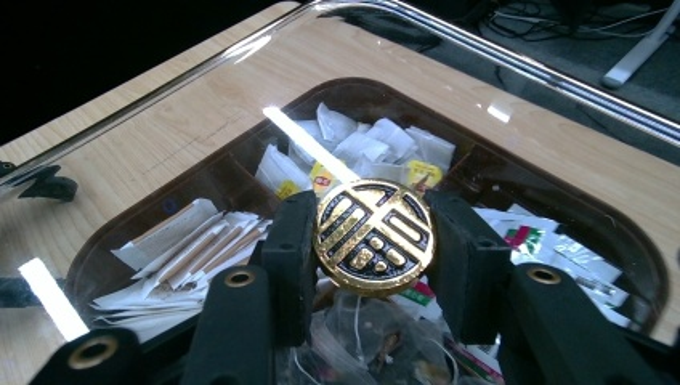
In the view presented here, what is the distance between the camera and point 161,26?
988 millimetres

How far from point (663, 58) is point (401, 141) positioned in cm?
177.4

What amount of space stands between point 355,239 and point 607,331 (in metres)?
0.05

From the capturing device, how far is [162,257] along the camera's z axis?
0.729 feet

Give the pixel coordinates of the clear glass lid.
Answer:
(481, 56)

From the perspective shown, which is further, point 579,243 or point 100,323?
point 579,243

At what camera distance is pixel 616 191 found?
0.921 ft

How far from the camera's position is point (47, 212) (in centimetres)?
30.4

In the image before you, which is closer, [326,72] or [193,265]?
[193,265]

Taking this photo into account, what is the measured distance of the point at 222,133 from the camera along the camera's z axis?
0.35 meters

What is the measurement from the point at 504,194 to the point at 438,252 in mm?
187

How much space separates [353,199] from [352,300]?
105 millimetres

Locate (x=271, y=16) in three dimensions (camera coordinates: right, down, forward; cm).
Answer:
(-9.4, -24.3, 48.1)

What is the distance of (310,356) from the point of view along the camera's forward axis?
0.564ft

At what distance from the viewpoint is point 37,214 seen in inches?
11.93

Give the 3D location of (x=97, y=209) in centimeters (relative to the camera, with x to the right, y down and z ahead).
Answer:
(-21.1, 1.5, 30.2)

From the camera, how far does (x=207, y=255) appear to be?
0.743 ft

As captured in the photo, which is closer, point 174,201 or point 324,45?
point 174,201
